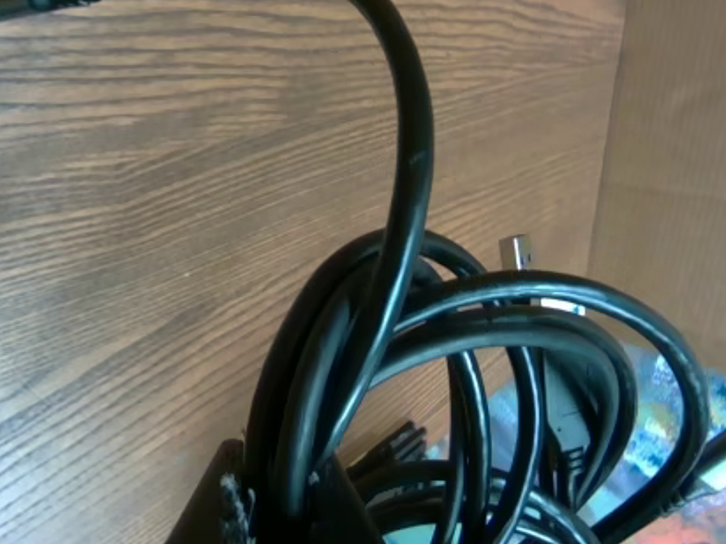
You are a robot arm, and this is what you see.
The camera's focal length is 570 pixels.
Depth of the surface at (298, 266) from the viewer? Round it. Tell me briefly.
Maybe 38 cm.
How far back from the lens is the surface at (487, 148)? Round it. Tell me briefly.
Estimated at 53 cm.
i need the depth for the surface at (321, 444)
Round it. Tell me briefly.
I'd estimate 9 cm.
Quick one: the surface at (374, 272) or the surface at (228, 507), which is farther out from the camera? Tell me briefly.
It's the surface at (374, 272).
